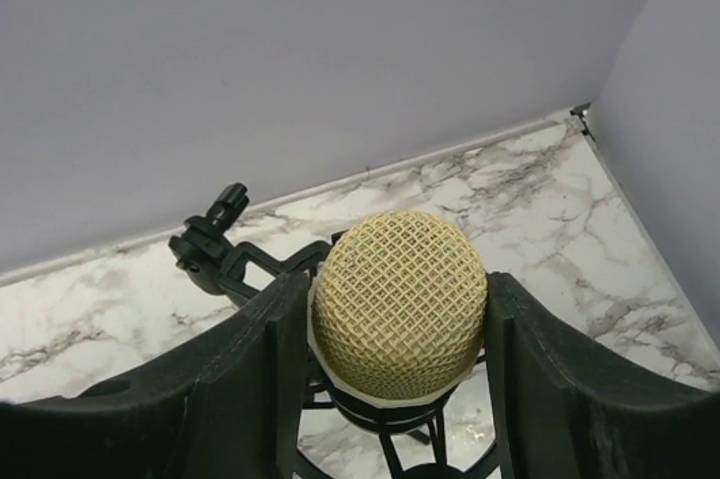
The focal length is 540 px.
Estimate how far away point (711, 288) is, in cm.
52.1
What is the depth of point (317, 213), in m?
0.542
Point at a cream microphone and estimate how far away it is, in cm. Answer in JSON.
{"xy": [400, 284], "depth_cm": 12.6}
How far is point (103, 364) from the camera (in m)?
0.465
